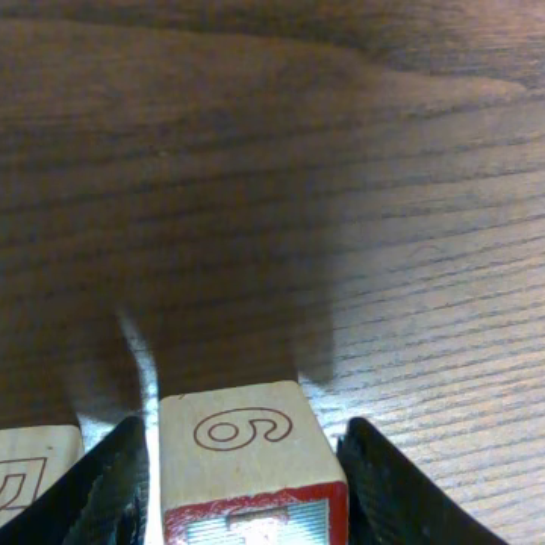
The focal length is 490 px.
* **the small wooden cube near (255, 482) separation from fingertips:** 2 cm
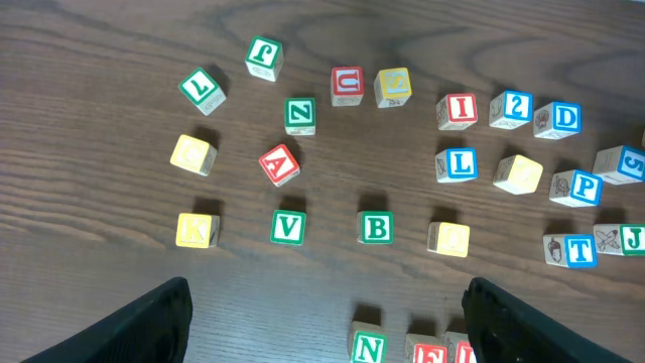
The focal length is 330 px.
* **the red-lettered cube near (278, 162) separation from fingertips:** 23 cm
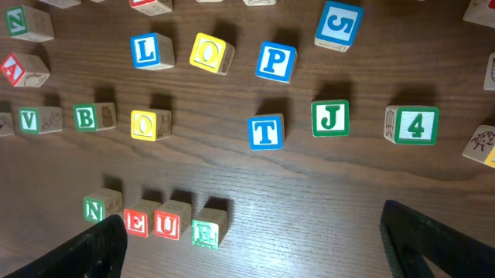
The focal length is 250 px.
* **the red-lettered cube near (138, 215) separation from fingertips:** 23 cm
